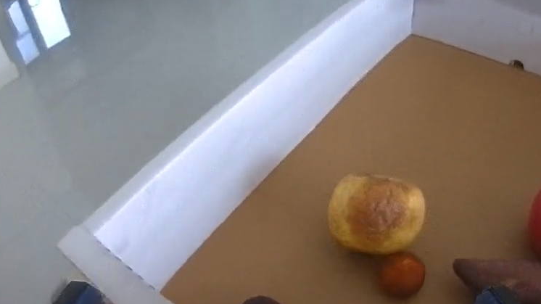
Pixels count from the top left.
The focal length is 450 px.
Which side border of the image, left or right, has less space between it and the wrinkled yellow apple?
right
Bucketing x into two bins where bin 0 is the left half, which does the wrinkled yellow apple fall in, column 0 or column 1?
column 1
